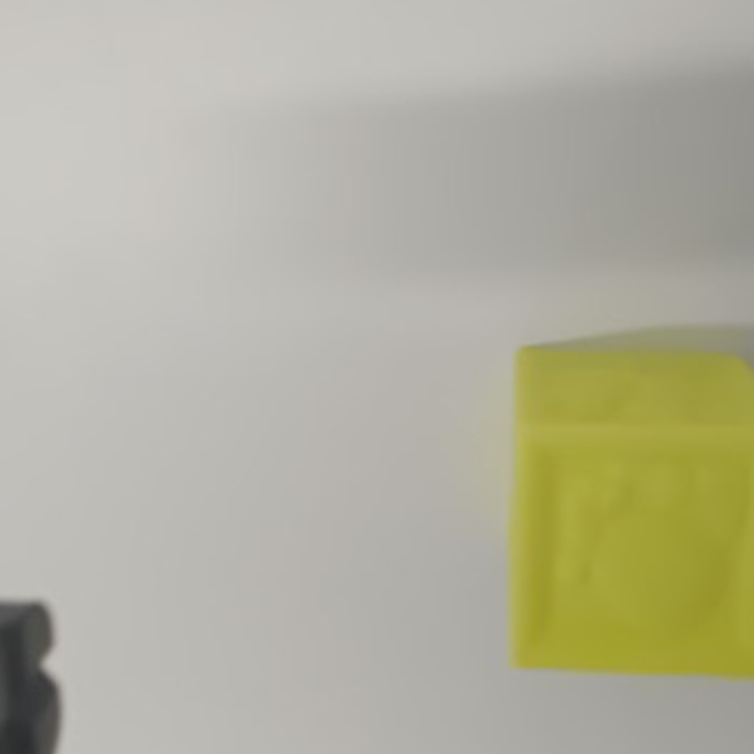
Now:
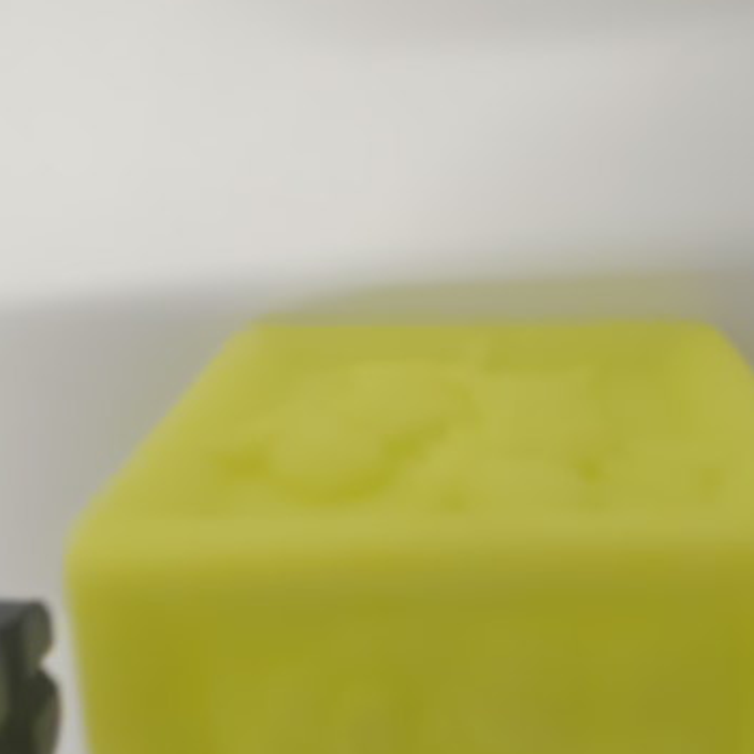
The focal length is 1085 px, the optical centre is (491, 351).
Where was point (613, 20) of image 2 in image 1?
[696, 215]
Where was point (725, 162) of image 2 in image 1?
[745, 277]
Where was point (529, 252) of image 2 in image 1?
[653, 315]
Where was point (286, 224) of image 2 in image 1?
[542, 300]
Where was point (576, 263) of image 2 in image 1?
[675, 321]
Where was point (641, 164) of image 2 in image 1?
[706, 277]
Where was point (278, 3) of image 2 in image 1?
[547, 204]
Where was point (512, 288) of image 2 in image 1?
[644, 332]
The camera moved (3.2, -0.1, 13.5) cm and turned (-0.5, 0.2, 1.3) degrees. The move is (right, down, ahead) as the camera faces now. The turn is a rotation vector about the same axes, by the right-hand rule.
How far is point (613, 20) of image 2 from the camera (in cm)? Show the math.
Same point in image 1: (696, 215)
Lens distortion: small
With the camera's turn undone = (696, 215) rotated by (0.5, -0.2, -1.3) degrees = (689, 201)
Shift in y = 201 − 20 = 181 px
Pixels from centre = 201 − 351 = -150 px
Depth = (focal length × move down − pixels from centre × move ahead) / shift = (1085 × (-0.1) − (-150) × 13.5) / 181 = (-108.5 − (-2025)) / 181 = 1916.5 / 181 = 10.6 cm
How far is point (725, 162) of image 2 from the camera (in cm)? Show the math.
Same point in image 1: (745, 277)
Lens distortion: small
With the camera's turn undone = (745, 277) rotated by (0.5, -0.2, -1.3) degrees = (739, 262)
Shift in y = 262 − 162 = 100 px
Pixels from centre = 262 − 351 = -89 px
Depth = (focal length × move down − pixels from centre × move ahead) / shift = (1085 × (-0.1) − (-89) × 13.5) / 100 = (-108.5 − (-1201.5)) / 100 = 1093 / 100 = 10.9 cm
